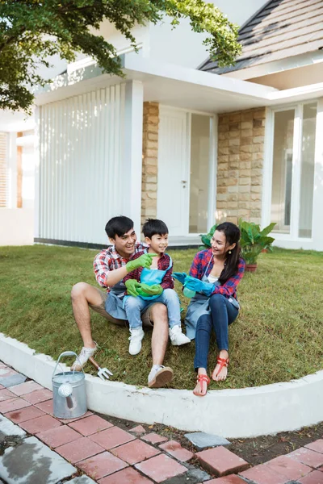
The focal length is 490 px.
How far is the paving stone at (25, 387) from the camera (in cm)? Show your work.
Opposite edges: (8, 388), (43, 388)
Actual span ≈ 27.5 cm
Apparent span = 43 - 8 = 35 px
Distance from the camera = focal length × actual span / apparent span = 490 × 27.5 / 35 = 385.0 cm
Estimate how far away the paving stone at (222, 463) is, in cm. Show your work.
Opposite edges: (195, 454), (248, 466)
Actual span ≈ 31.0 cm
Apparent span = √((248 - 195)² + (466 - 454)²) = 54 px
Distance from the camera = focal length × actual span / apparent span = 490 × 31.0 / 54 = 281.3 cm
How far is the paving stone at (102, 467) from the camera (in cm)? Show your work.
Opposite edges: (77, 463), (127, 466)
Actual span ≈ 28.1 cm
Apparent span = √((127 - 77)² + (466 - 463)²) = 50 px
Distance from the camera = focal length × actual span / apparent span = 490 × 28.1 / 50 = 275.4 cm
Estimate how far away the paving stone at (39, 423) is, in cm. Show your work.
Opposite edges: (18, 424), (61, 423)
Actual span ≈ 28.2 cm
Apparent span = √((61 - 18)² + (424 - 423)²) = 43 px
Distance from the camera = focal length × actual span / apparent span = 490 × 28.2 / 43 = 321.3 cm
